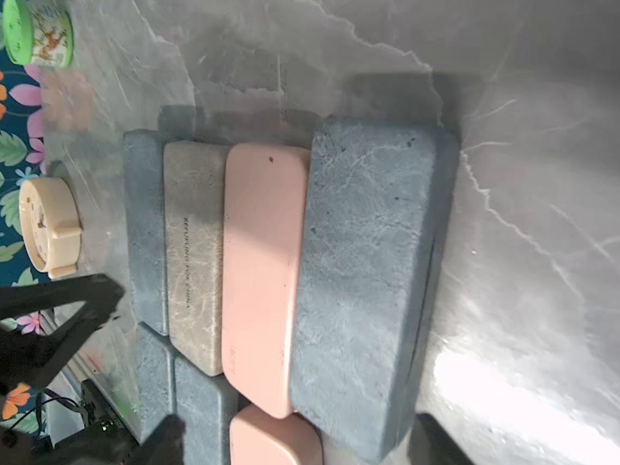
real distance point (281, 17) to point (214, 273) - 6.3 inches
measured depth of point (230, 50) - 10.1 inches
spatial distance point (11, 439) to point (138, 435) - 12.5 inches
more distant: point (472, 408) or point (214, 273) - point (214, 273)
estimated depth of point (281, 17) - 8.9 inches
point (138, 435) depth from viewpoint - 17.6 inches
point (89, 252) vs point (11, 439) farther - point (89, 252)
